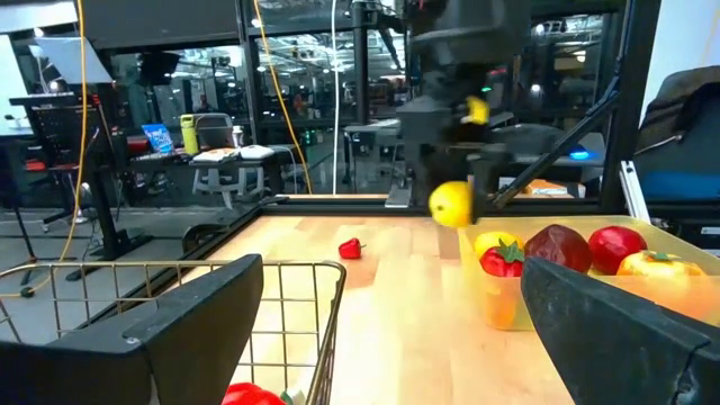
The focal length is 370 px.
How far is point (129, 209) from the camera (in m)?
3.485
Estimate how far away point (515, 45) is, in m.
0.276
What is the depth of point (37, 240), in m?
2.839
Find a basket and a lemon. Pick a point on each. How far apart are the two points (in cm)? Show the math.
Basket: at (286, 363), depth ≈ 33.9 cm
Lemon: at (448, 203), depth ≈ 36.7 cm
Difference in the image plane ≈ 21.8 cm
Depth difference = 36.7 - 33.9 = 2.8 cm
Straight-line distance = √(difference in the image plane² + depth difference²) = √(21.8² + 2.8²) = 22.0 cm
